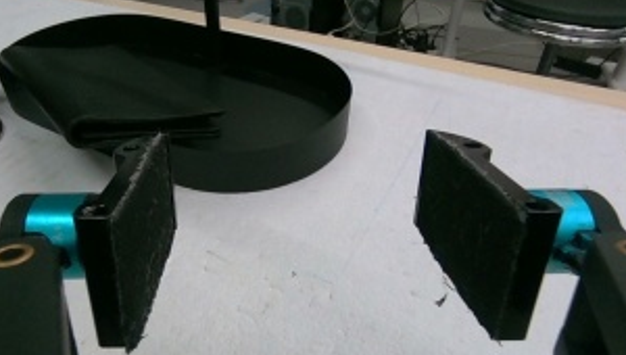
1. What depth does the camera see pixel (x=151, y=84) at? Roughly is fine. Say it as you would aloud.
Thirty centimetres.
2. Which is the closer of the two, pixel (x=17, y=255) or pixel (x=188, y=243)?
Pixel (x=17, y=255).
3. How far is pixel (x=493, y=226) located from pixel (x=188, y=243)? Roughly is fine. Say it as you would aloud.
Eighteen centimetres.
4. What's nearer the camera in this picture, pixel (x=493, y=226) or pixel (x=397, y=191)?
Pixel (x=493, y=226).
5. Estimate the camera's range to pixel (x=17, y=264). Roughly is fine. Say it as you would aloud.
Six centimetres.
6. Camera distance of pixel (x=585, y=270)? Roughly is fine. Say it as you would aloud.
Eight centimetres.
